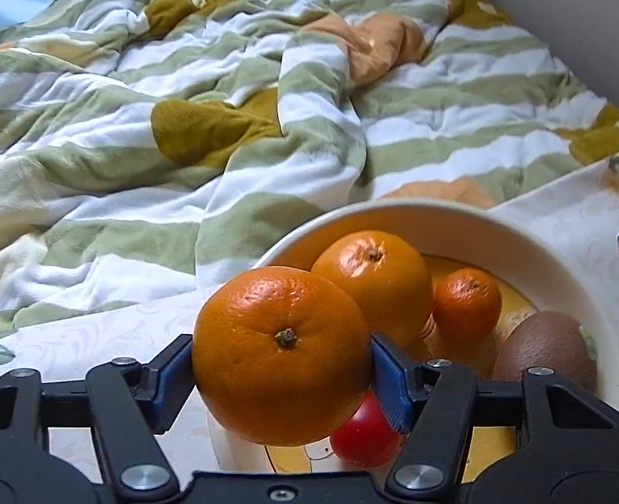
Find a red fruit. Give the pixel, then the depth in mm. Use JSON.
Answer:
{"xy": [363, 435], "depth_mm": 172}

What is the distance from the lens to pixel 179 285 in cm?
43.7

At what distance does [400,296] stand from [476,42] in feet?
2.499

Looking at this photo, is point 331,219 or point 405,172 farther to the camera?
point 405,172

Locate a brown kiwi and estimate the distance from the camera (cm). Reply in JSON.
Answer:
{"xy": [547, 348], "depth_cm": 17.6}

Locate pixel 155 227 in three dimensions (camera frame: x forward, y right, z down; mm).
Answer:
(502, -172, -27)

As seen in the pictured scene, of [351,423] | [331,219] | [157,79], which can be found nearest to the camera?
[351,423]

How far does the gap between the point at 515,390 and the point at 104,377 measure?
92 millimetres

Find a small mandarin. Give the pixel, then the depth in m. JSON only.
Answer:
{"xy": [466, 304], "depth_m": 0.205}

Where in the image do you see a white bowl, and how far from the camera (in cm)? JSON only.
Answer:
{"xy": [407, 212], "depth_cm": 24.0}

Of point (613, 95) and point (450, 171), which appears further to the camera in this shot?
point (613, 95)

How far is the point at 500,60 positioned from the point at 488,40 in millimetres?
77

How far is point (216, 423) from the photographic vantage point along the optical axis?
168 millimetres

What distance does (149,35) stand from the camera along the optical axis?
80.3 cm

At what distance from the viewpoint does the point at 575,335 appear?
17.9 centimetres

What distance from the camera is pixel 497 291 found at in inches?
8.25

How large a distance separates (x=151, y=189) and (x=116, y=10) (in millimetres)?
517

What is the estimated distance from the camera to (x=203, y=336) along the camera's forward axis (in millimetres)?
123

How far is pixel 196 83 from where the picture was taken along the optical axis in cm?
68.6

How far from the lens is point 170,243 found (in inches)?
19.08

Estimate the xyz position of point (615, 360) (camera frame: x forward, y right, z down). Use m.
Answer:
(0.186, 0.149, 0.053)
